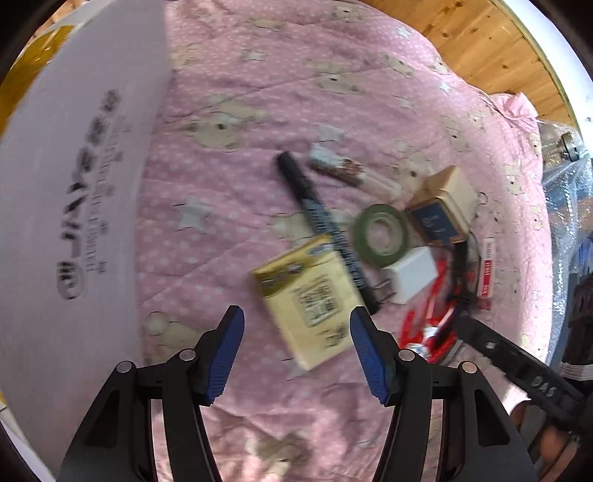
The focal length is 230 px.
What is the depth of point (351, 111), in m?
0.18
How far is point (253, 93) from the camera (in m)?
0.16
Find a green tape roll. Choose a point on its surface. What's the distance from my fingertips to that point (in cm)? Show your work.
Where the fingertips would meet: pixel (296, 310), depth ≈ 13.1 cm
Green tape roll: pixel (380, 256), depth ≈ 16.7 cm
Forward = object depth − fingertip depth = 16.7 − 13.1 = 3.6 cm
Right of the fingertips ≈ 6.5 cm
Down from the fingertips ≈ -3.1 cm
Straight-line distance = √(forward² + right² + down²) = √(3.6² + 6.5² + (-3.1)²) = 8.1 cm
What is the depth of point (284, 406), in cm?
13.9
